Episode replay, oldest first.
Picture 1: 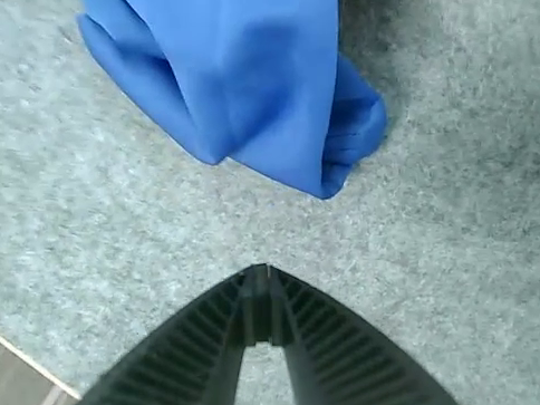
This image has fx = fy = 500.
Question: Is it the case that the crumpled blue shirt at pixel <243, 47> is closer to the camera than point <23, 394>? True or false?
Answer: True.

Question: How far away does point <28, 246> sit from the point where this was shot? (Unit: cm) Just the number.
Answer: 27.6

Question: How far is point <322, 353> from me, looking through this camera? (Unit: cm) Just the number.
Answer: 9.8

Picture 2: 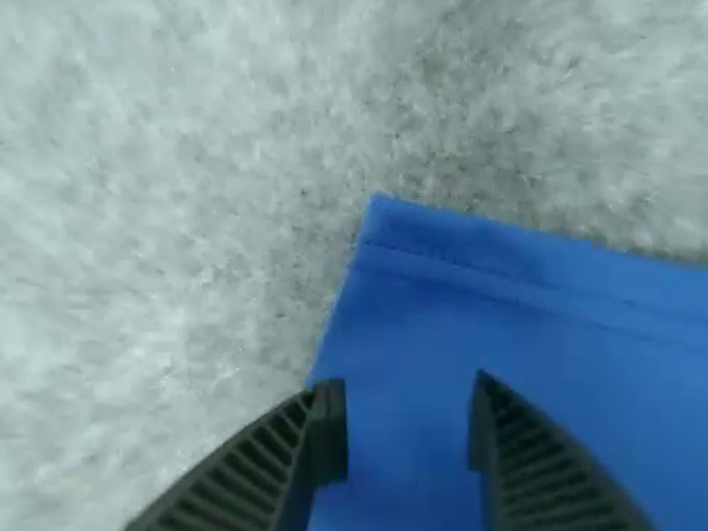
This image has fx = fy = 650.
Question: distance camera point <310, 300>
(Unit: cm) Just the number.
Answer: 15.4

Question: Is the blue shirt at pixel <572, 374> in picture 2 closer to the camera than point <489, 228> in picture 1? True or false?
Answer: True.

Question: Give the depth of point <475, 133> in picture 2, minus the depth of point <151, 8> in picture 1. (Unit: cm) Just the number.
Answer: -4.2

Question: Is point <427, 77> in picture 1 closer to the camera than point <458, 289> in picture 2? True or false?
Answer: False.

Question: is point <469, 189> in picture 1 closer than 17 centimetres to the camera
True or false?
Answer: False.

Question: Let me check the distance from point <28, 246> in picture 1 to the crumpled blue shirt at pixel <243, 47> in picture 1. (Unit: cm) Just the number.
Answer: 17.5

